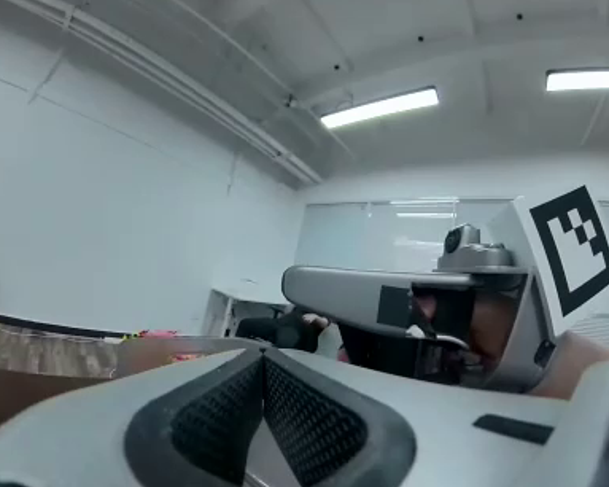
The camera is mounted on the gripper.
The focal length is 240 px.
What's farther from the viewpoint: the point at x=118, y=43 or the point at x=224, y=239?
the point at x=224, y=239
Compare the depth of the point at x=188, y=196 and the point at x=107, y=217. Which is farther?
the point at x=188, y=196
Which one's further back, the point at x=415, y=220 or the point at x=62, y=94?
the point at x=415, y=220
Estimate the distance from the camera to the point at x=277, y=34. I need it in metres. A rough figure will do.
2.3m
Taking depth into account, what's the distance between the point at x=415, y=220 and the point at x=62, y=94 (metres)? A rough figure will do.
4.2m
how far away is the point at x=107, y=217 from the point at x=224, y=239
I need it in metres. A rough figure will do.
1.5m
